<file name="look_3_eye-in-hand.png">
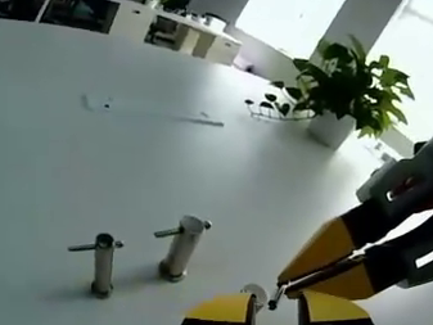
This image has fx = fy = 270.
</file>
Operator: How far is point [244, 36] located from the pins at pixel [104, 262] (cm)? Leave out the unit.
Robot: 430.6
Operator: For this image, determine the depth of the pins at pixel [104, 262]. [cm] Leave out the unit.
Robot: 16.6
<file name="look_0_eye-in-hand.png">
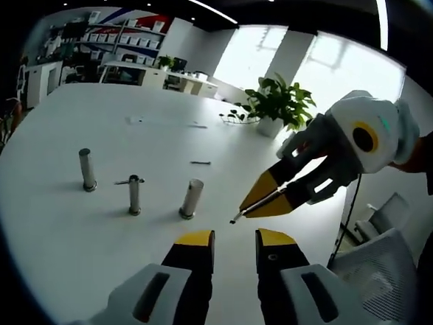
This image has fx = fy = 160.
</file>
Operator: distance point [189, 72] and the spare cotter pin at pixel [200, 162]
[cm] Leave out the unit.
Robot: 375.0
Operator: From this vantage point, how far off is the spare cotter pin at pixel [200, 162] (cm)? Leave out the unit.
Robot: 37.3
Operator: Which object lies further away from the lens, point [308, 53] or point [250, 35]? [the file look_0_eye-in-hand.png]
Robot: point [250, 35]
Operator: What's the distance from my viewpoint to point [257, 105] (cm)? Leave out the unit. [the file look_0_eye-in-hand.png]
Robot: 77.2
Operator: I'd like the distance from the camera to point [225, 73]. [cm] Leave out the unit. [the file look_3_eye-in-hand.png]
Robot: 106.5
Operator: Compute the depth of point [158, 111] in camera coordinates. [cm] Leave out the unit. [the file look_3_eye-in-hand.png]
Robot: 51.4
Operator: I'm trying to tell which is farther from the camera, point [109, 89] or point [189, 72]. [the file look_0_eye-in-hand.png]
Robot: point [189, 72]
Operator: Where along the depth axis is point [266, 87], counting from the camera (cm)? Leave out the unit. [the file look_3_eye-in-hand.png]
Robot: 119.5
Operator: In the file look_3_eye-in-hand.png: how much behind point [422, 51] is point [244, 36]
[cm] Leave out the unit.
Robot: 204.8
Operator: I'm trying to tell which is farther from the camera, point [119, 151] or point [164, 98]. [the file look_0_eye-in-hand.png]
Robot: point [164, 98]
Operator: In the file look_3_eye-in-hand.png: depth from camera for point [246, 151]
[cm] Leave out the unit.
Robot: 52.5
